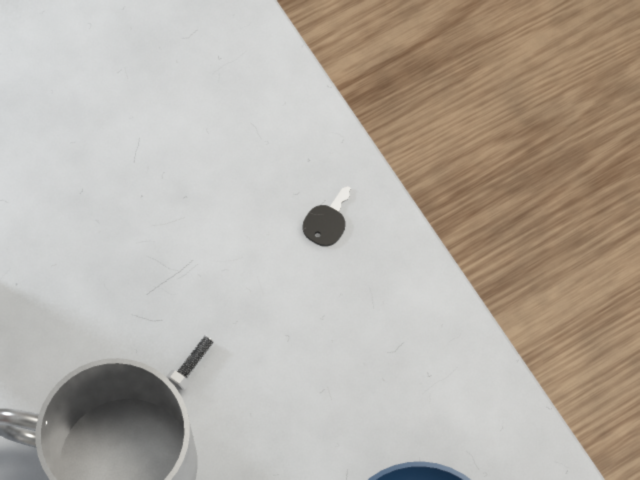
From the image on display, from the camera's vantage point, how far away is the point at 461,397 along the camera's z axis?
0.981 m

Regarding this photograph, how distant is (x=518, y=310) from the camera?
168.5cm

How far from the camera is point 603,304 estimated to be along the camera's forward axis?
5.542 feet

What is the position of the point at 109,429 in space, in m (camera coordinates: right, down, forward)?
(-0.130, 0.117, 0.966)

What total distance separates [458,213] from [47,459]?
89.4 cm

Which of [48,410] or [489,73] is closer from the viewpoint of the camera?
[48,410]

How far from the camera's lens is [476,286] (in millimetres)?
1694

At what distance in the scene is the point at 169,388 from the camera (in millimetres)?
898

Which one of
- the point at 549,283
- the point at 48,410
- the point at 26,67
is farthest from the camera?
the point at 549,283

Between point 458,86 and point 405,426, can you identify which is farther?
point 458,86

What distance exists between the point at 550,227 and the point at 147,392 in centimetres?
85.5

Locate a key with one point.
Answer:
(326,221)

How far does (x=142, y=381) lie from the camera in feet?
3.049

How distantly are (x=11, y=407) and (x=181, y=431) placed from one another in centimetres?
10.8

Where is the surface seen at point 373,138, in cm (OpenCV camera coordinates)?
(6.0, -11.4, 175.6)

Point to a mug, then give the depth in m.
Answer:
(109, 425), 0.967 m

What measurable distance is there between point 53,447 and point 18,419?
4.2 cm

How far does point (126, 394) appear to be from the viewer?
964 millimetres

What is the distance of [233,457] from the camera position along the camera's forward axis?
965 mm
